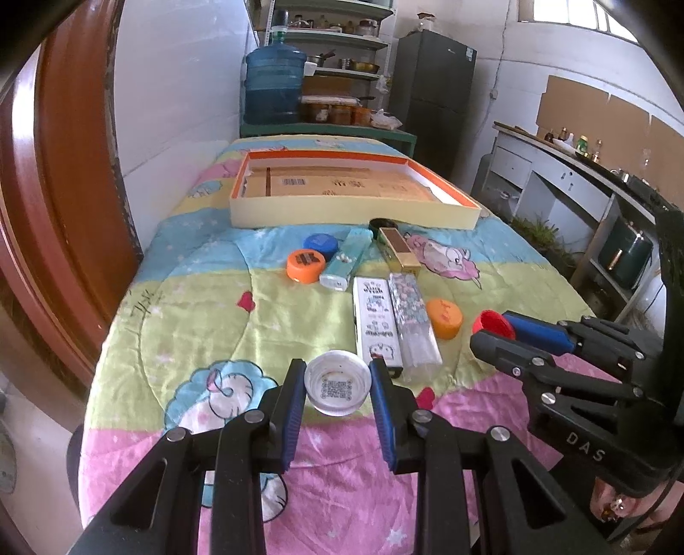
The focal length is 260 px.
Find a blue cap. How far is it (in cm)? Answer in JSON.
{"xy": [321, 243], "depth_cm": 21.7}
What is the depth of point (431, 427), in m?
0.071
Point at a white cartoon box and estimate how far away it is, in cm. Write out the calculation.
Position in the image: (376, 317)
Endpoints: (356, 324), (395, 320)
Apparent size = √((395 − 356)² + (324 − 320)²) = 39 px
Real size ≈ 2.6 cm
Depth = focal length × real size / apparent size = 260 × 2.6 / 39 = 17.3 cm
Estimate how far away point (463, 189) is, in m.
2.151
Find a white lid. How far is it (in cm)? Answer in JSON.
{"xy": [337, 388], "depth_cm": 11.5}
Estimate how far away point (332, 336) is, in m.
0.163
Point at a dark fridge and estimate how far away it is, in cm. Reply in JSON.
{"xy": [436, 85], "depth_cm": 150.9}
